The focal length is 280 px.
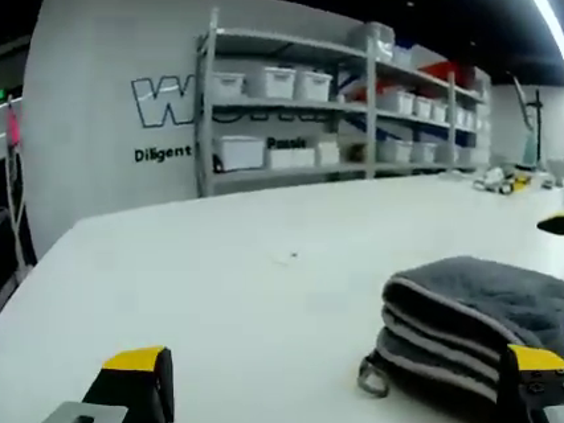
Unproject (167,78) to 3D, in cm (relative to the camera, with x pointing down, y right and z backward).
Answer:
(-117.8, -106.8, -217.6)

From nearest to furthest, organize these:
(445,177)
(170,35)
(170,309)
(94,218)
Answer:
(170,309)
(94,218)
(445,177)
(170,35)

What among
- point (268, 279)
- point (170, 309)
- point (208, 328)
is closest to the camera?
point (208, 328)

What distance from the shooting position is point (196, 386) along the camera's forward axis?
177mm

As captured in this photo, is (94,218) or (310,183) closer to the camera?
(94,218)

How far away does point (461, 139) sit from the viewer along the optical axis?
159.75 inches

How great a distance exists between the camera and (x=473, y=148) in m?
3.758

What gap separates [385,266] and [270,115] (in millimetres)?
2572

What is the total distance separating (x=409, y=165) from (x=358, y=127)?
77.4 centimetres

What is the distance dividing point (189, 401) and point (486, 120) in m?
5.488

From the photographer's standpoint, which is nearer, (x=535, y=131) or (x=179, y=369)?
(x=179, y=369)

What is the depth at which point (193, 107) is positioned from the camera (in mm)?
2358

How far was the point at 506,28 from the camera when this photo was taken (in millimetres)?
2254

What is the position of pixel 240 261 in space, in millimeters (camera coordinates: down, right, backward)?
(72, -63, -408)

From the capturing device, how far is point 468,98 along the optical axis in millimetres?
3424

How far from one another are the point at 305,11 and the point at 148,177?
93.68 inches

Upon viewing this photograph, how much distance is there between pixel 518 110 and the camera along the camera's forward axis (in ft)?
12.973

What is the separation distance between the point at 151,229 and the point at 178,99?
206.9 centimetres

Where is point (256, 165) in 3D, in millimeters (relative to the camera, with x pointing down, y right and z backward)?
(-388, -226, -2381)

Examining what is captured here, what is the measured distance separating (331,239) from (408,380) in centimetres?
32.1

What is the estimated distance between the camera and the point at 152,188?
7.607 feet

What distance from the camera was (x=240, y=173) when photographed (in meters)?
2.169

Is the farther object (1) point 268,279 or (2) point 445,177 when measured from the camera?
(2) point 445,177
